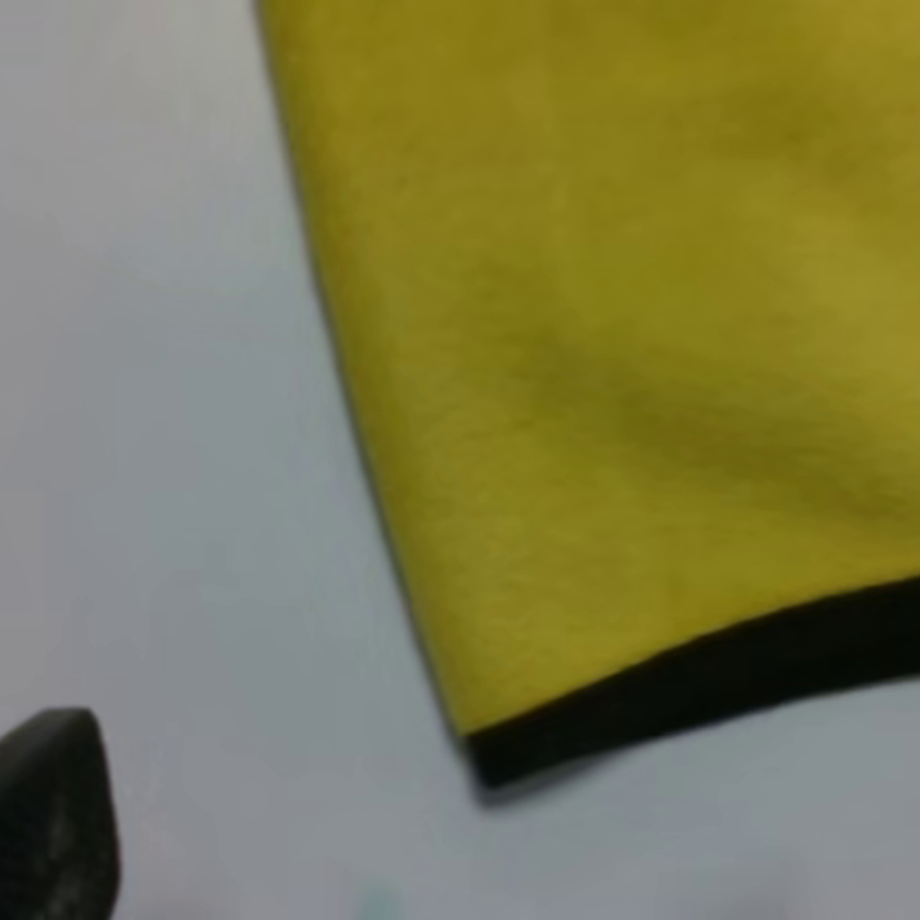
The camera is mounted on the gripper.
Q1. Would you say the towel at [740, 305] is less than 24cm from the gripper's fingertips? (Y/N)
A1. Y.

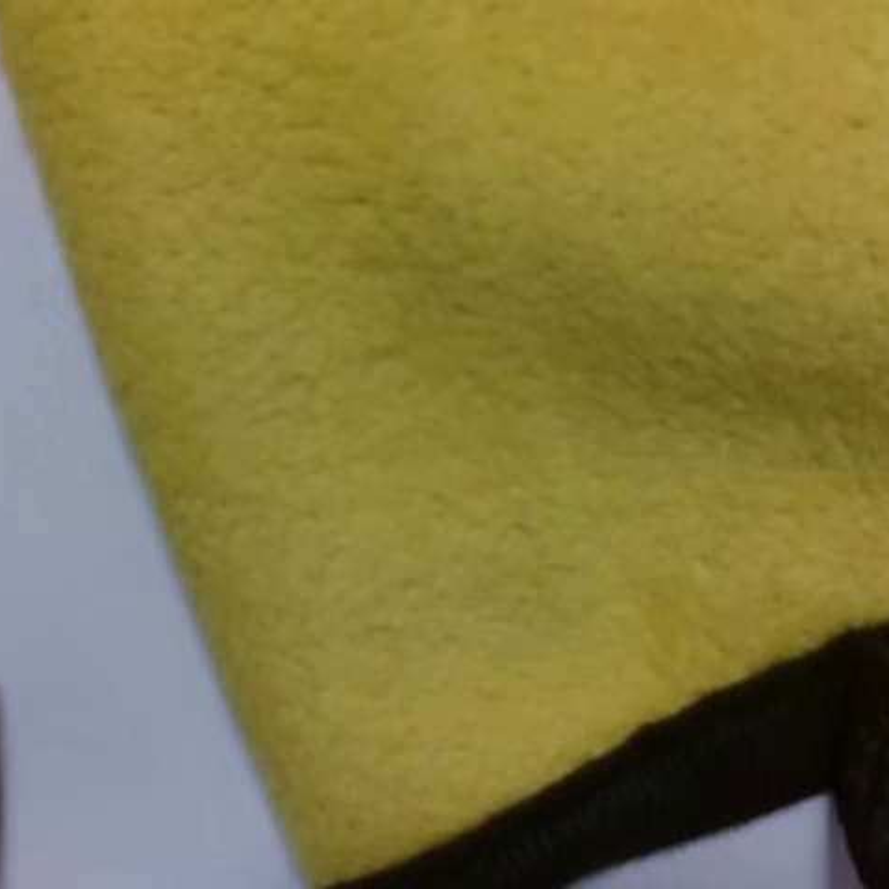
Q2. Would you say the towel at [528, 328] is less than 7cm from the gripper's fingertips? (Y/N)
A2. Y.

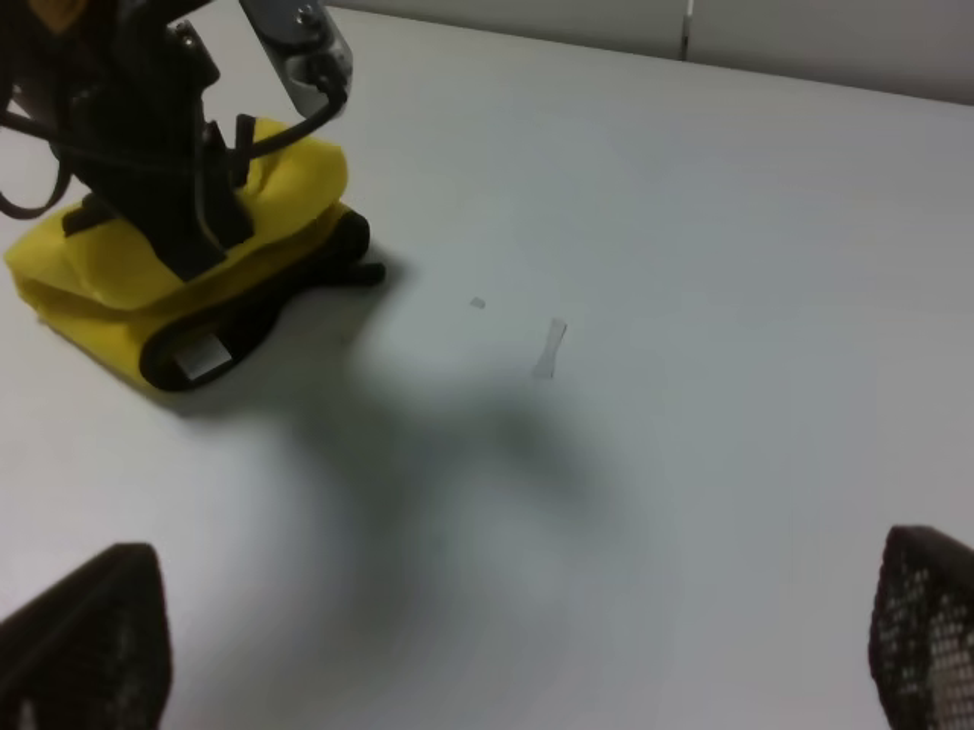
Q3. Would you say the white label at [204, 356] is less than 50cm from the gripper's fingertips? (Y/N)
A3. Y.

